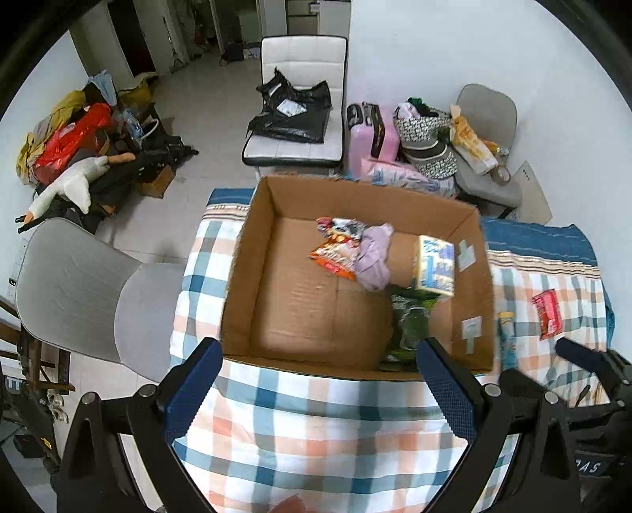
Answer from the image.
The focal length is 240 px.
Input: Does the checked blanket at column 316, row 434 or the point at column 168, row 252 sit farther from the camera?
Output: The point at column 168, row 252
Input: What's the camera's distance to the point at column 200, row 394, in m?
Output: 0.082 metres
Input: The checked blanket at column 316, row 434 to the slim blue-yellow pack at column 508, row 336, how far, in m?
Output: 0.373 metres
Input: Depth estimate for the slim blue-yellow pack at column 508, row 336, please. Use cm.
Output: 33.4 centimetres
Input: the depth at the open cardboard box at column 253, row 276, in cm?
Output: 34.2 centimetres
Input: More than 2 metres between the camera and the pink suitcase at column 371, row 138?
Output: No
